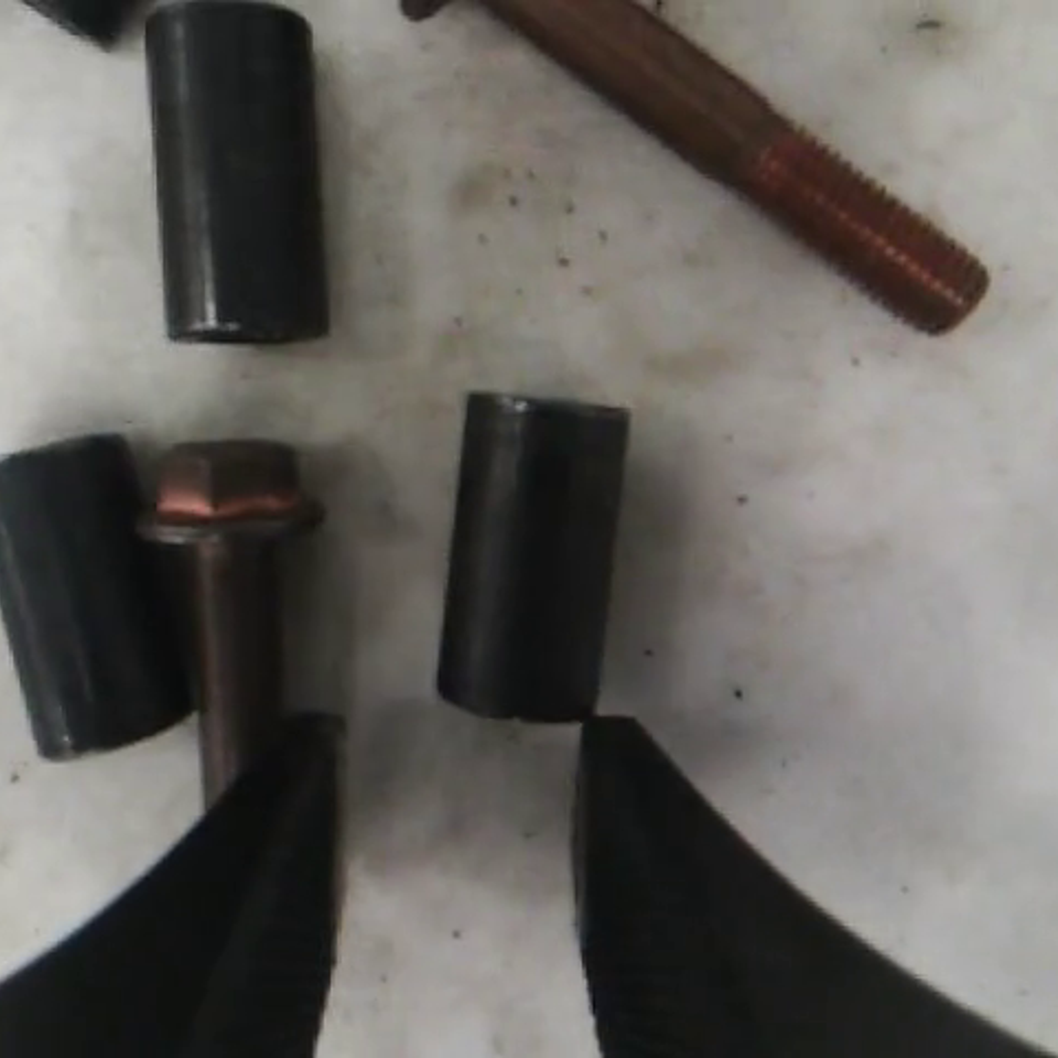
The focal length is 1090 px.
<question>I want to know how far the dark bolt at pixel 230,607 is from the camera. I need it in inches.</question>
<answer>4.8 in</answer>
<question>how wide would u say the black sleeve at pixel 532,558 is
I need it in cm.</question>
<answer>1.7 cm</answer>
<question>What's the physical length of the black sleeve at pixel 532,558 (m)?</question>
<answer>0.033 m</answer>
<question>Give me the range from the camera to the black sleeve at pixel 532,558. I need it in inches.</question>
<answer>4.4 in</answer>
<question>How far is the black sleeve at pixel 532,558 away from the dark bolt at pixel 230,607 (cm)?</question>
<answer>3.5 cm</answer>
